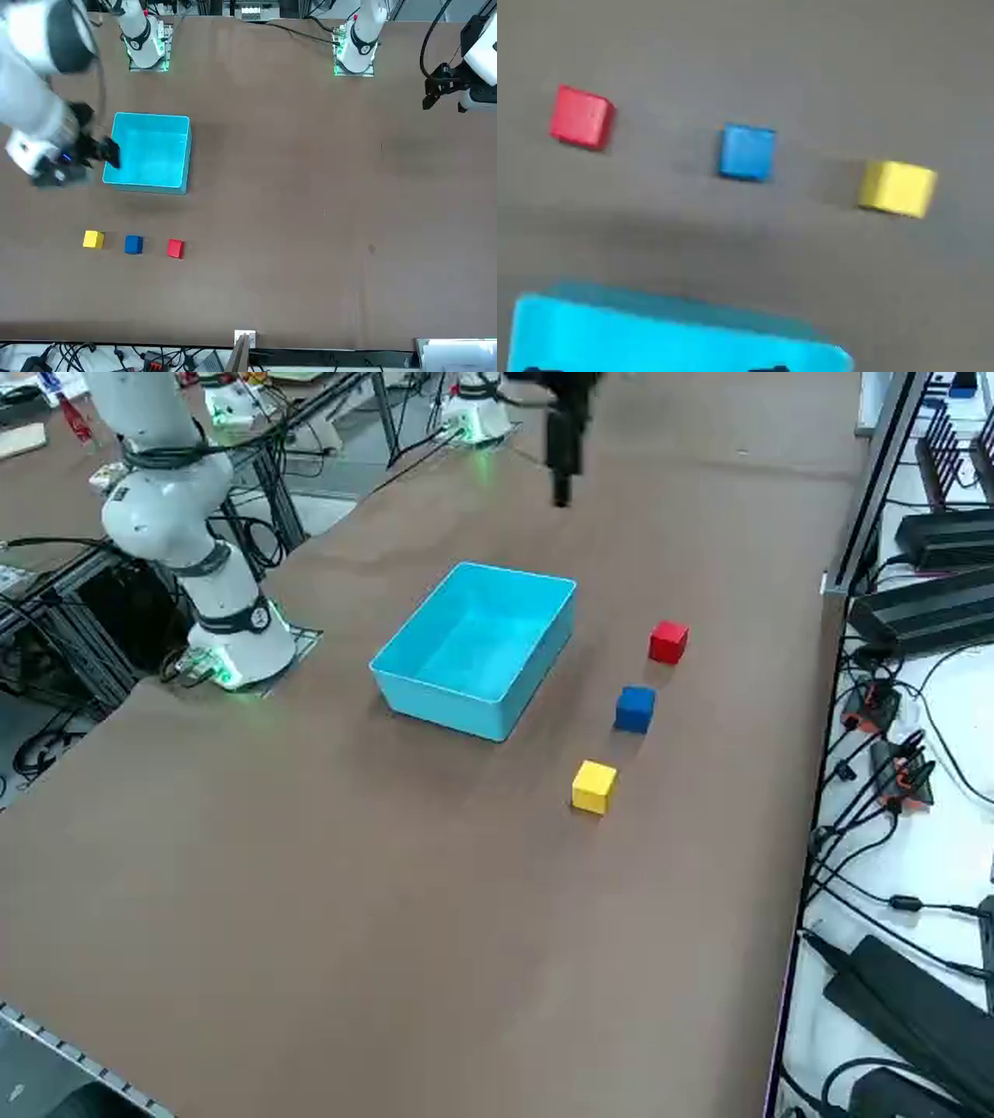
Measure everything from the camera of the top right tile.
- I want to know how far the box located at (682, 359) is from the camera. Report lengths in inches. No need to be exact. Tell me briefly.
- Around 20 in.
- How far away does the red block located at (582, 116) sit from the point where this was shot? Report lengths in inches. No need to be exact. Tell me briefly.
- Estimated at 16 in.
- Across, is the red block located at (582, 116) bigger than 3 in?
- no
